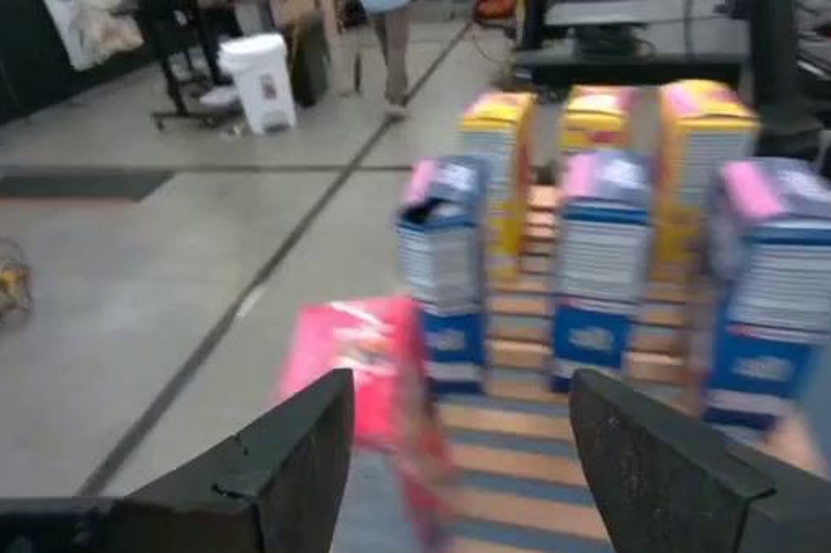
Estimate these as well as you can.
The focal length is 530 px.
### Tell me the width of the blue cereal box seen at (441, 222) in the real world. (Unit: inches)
1.6 inches

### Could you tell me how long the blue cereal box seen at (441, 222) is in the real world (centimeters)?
13.4 centimeters

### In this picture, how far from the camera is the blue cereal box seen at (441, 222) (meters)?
0.246 meters

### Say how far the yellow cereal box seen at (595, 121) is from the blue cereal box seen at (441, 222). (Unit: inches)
6.1 inches

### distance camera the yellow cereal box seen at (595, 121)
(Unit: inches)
13.2 inches

